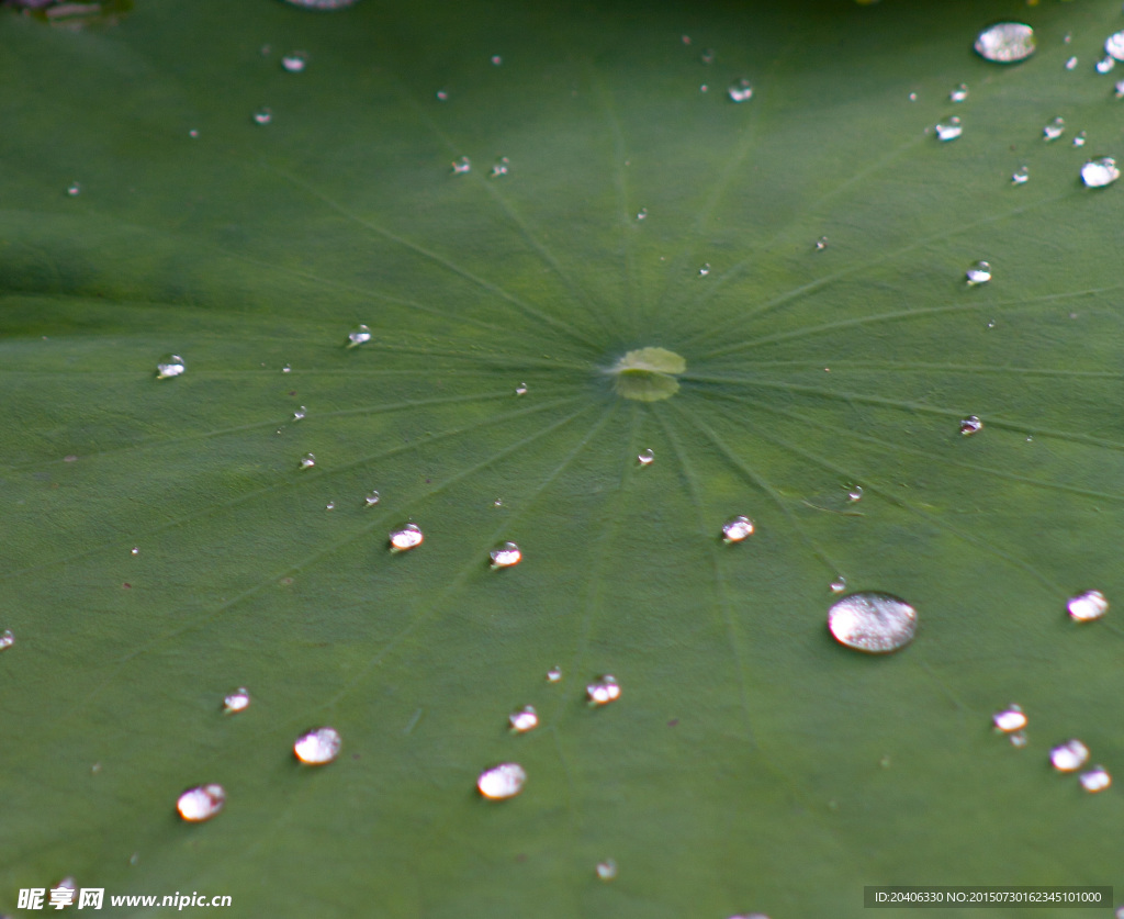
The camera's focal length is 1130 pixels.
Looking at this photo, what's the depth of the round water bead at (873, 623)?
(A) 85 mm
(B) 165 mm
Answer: B
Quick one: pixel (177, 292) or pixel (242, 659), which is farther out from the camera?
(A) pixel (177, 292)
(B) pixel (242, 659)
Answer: A
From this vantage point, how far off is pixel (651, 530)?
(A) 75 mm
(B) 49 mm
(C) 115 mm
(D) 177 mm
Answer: D
